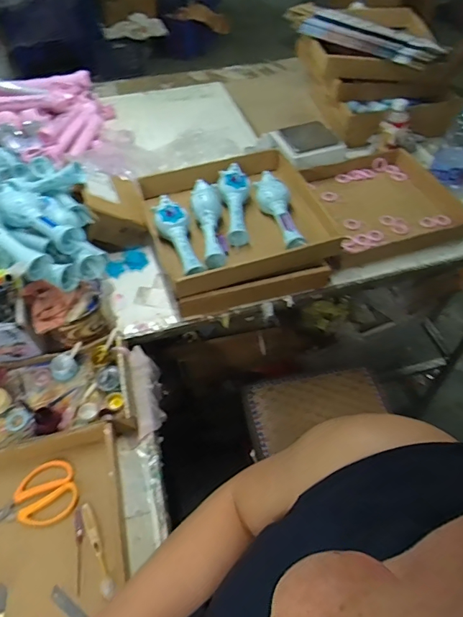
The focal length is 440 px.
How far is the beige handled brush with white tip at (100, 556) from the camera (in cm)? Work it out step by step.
Opposite edges: (85, 502), (110, 598)
Actual span ≈ 15.1 cm
Span in pixels = √((110 − 85)² + (598 − 502)²) = 99 px
Distance from the camera = focal length × actual span / span in pixels = 440 × 15.1 / 99 = 67.1 cm
